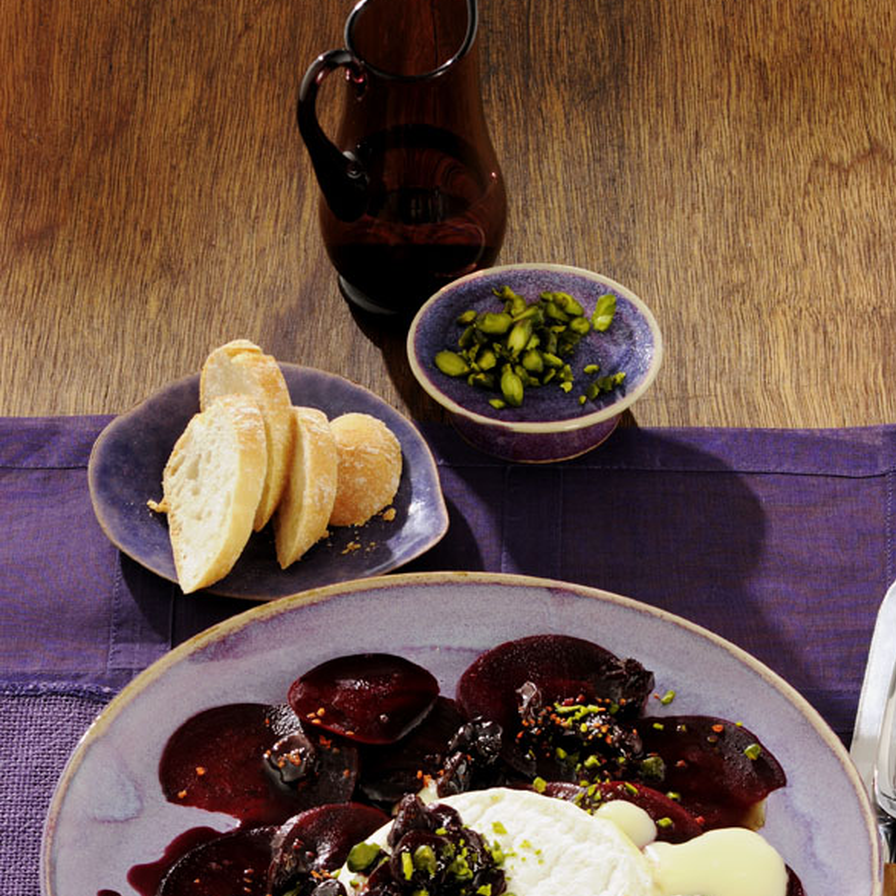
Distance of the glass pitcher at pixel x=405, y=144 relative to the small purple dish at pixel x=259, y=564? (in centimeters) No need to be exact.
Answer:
17cm
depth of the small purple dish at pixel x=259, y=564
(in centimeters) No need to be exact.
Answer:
75cm
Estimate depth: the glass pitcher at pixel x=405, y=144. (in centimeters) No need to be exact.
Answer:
77cm
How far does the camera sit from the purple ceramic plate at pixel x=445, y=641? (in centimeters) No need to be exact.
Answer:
73cm
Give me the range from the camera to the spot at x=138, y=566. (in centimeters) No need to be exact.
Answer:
77cm
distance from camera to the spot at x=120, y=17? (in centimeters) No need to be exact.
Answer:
94cm
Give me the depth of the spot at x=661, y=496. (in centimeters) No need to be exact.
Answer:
80cm
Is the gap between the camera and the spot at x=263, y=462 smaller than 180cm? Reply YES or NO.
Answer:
YES
